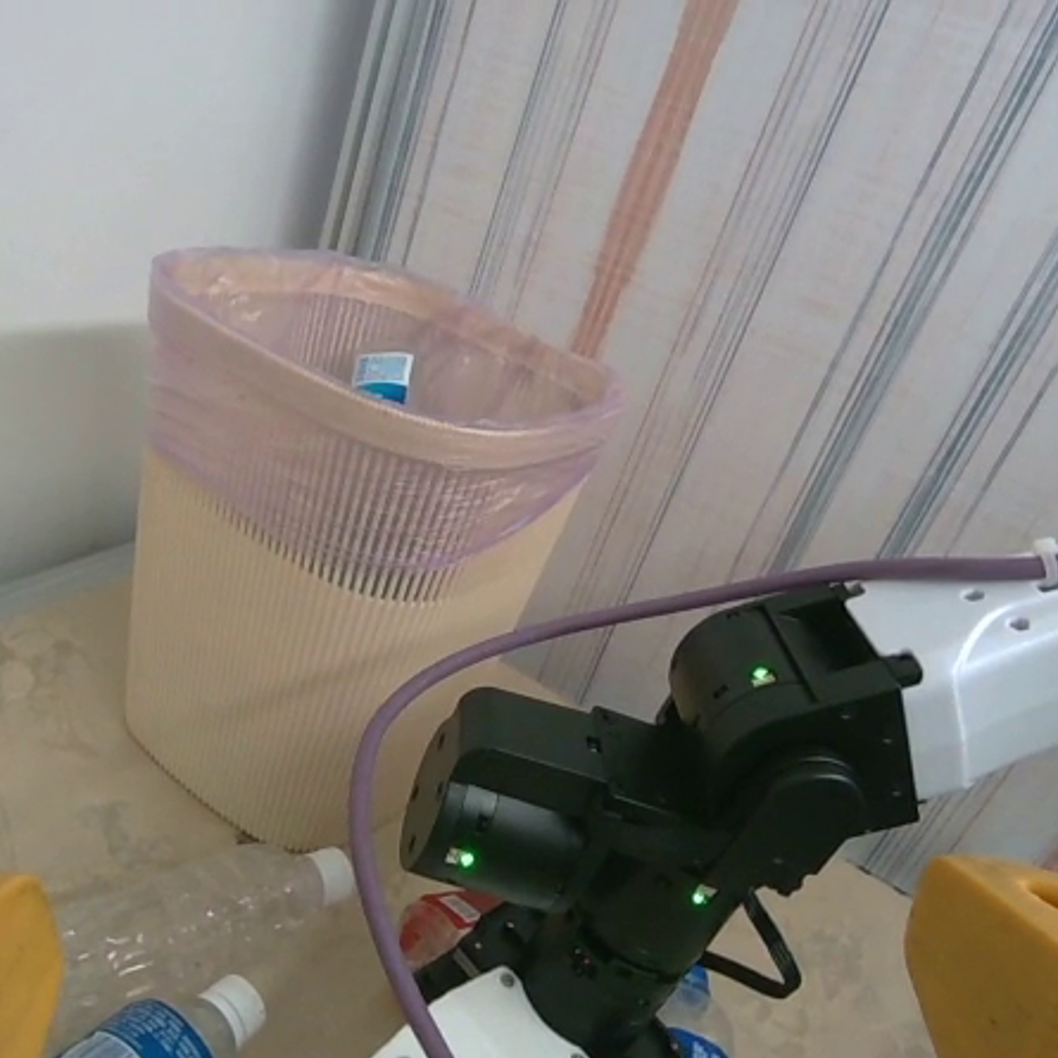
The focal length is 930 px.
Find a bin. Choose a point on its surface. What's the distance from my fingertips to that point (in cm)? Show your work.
Where the fingertips would meet: at (473, 902), depth ≈ 9.4 cm
Bin: at (336, 536), depth ≈ 46.5 cm
Forward = object depth - fingertip depth = 46.5 - 9.4 = 37.1 cm
Right of the fingertips ≈ -6.6 cm
Down from the fingertips ≈ -4.8 cm
Straight-line distance = √(forward² + right² + down²) = √(37.1² + (-6.6)² + (-4.8)²) = 38.0 cm
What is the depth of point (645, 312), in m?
0.77
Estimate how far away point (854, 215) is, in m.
0.68
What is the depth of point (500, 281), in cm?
81.8
